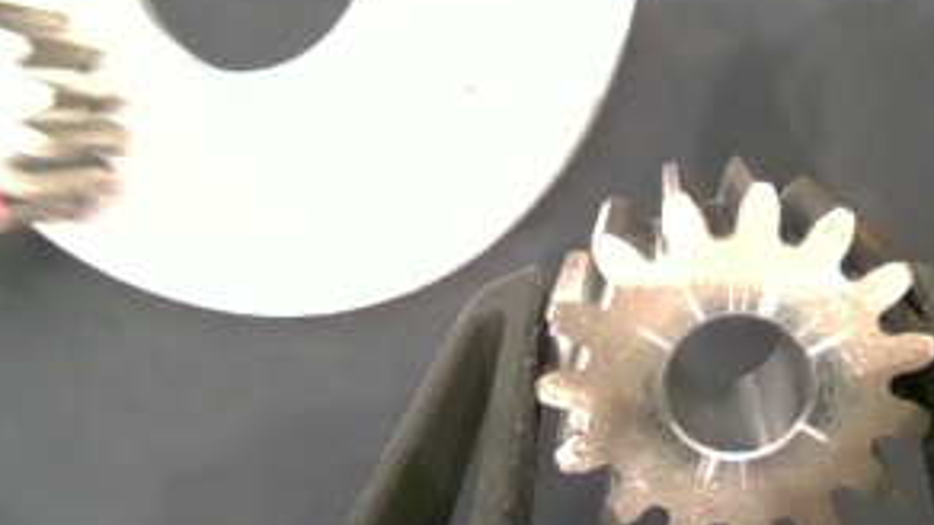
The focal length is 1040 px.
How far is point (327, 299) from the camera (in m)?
0.197
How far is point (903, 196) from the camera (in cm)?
18.9
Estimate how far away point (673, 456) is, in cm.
11.0
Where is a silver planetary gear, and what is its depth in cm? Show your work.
Location: (734, 456)
Edge pixels: (551, 295), (887, 437)
Apparent size = √((887 - 551)² + (437 - 295)²) = 365 px
True size ≈ 3.8 cm
Depth = focal length · true size / apparent size = 1040 · 3.8 / 365 = 10.8 cm
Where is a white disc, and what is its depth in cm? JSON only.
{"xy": [337, 171], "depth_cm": 19.1}
